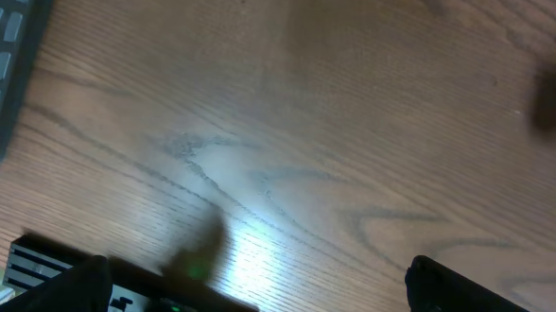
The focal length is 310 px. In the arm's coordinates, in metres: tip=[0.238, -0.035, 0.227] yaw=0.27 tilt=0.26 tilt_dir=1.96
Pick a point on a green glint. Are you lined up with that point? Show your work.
Green glint: at (191, 269)
Going straight down, the gripper lands at: (262, 153)
Error right in the picture ≈ -0.083 m
Error up in the picture ≈ -0.144 m
Picture right, in the arm's axes = (cos(yaw), sin(yaw)) = (cos(0.27), sin(0.27)) = (0.964, 0.267)
Picture up, in the arm's axes = (-sin(yaw), cos(yaw)) = (-0.267, 0.964)
Move = error right × picture right + error up × picture up = -0.083 × (0.964, 0.267) + (-0.144) × (-0.267, 0.964) = (-0.042, -0.161) m
New position = tip + move = (0.238, -0.035) + (-0.042, -0.161) = (0.196, -0.196) m
Length of the move = √((-0.042)² + (-0.161)²) = 0.166 m
Lined up (within 0.02 m)? 0.166 ≥ 0.02, so no
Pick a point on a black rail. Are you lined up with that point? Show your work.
Black rail: at (41, 263)
Going straight down, the gripper lands at: (262, 153)
Error right in the picture ≈ -0.256 m
Error up in the picture ≈ -0.131 m
Picture right, in the arm's axes = (cos(yaw), sin(yaw)) = (cos(0.27), sin(0.27)) = (0.964, 0.267)
Picture up, in the arm's axes = (-sin(yaw), cos(yaw)) = (-0.267, 0.964)
Move = error right × picture right + error up × picture up = -0.256 × (0.964, 0.267) + (-0.131) × (-0.267, 0.964) = (-0.212, -0.195) m
New position = tip + move = (0.238, -0.035) + (-0.212, -0.195) = (0.026, -0.230) m
Length of the move = √((-0.212)² + (-0.195)²) = 0.288 m
Lined up (within 0.02 m)? 0.288 ≥ 0.02, so no
